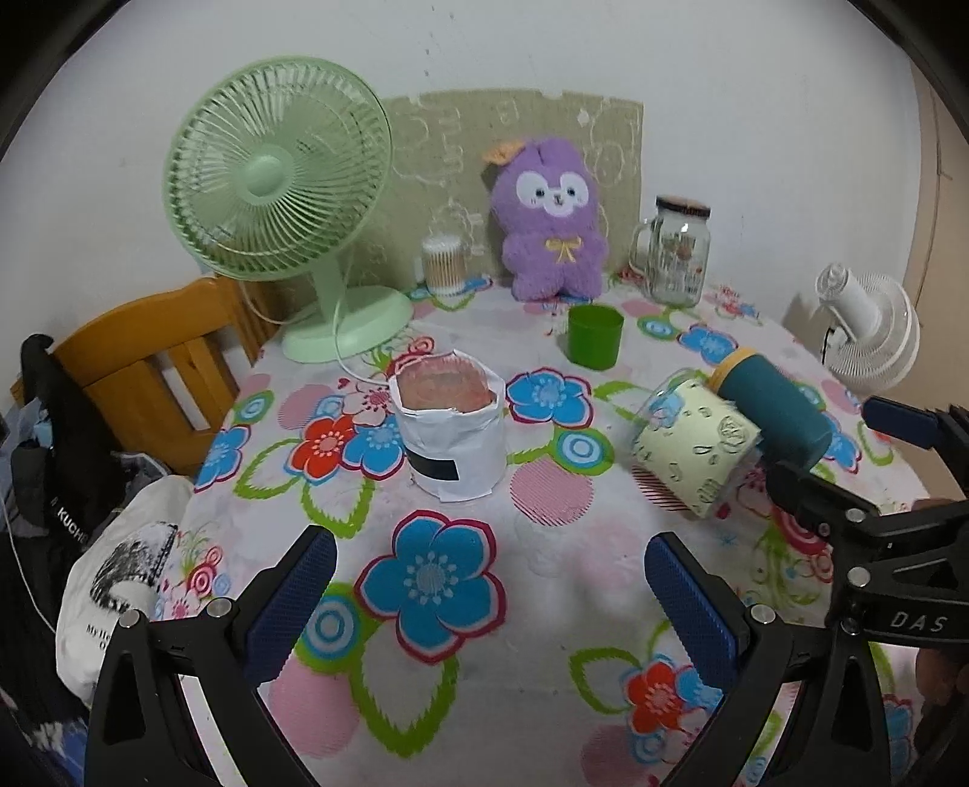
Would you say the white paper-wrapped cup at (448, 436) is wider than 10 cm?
No
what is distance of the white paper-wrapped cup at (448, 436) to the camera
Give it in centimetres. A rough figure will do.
20 cm from the camera.
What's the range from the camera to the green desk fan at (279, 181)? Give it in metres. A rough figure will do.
0.22 m or so.
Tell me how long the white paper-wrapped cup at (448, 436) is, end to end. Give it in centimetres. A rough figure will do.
Best guess, 9 cm.
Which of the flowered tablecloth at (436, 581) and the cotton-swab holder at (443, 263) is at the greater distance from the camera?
The cotton-swab holder sits farther back.
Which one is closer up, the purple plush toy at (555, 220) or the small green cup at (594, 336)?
That would be the small green cup.
